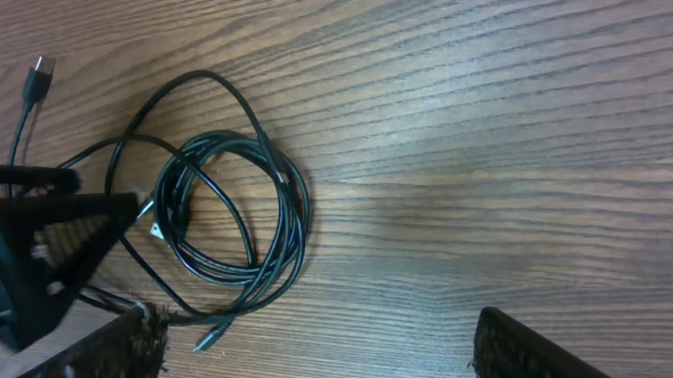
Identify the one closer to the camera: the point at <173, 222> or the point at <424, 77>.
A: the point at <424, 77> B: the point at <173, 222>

A

